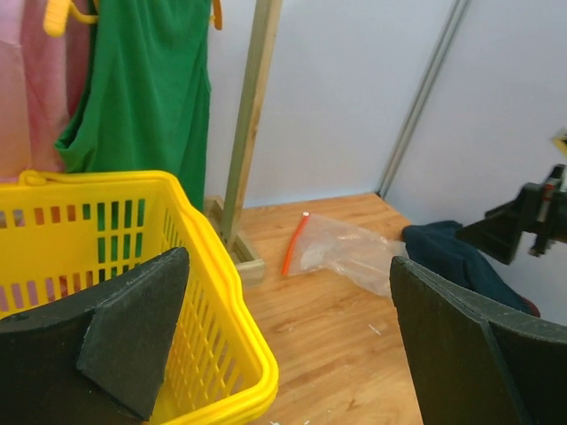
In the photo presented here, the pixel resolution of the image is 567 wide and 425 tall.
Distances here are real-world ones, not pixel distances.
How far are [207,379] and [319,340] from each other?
0.286m

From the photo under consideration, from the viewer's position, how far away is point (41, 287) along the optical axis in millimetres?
422

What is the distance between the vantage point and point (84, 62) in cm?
32.6

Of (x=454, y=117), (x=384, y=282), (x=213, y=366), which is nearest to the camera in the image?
(x=213, y=366)

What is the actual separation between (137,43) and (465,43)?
0.822 meters

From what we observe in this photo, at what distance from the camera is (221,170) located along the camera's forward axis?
78.4 cm

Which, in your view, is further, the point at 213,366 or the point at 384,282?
the point at 384,282

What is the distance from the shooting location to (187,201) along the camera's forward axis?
1.294 feet

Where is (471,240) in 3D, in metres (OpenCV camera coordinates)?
(0.241, 0.033, 0.454)

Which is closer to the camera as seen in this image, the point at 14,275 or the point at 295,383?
the point at 14,275

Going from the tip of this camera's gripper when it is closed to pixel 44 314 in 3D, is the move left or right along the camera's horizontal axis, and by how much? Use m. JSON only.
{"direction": "left", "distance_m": 0.053}

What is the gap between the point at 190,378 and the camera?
0.365 metres

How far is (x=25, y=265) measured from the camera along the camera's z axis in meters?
0.398

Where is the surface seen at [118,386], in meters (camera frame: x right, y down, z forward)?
(-0.045, 0.045, 0.091)

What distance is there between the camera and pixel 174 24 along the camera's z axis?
1.380ft

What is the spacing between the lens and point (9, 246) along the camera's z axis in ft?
1.242

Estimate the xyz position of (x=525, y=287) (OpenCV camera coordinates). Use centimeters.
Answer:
(56.2, 17.0, 81.1)

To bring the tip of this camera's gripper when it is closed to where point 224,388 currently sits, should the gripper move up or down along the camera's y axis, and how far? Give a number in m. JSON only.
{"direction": "down", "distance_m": 0.129}

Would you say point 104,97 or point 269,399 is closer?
point 269,399

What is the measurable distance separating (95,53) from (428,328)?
0.358 metres

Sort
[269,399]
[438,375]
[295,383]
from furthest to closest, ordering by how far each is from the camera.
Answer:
[295,383] → [269,399] → [438,375]

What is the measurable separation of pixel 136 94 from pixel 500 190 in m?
0.821

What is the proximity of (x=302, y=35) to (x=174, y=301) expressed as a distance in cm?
70.0

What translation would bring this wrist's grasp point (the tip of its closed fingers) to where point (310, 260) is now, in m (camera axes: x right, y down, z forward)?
(0.047, 0.078, 0.592)

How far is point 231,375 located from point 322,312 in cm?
36.5

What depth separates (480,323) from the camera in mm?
77

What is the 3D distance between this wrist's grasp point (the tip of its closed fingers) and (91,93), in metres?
0.298
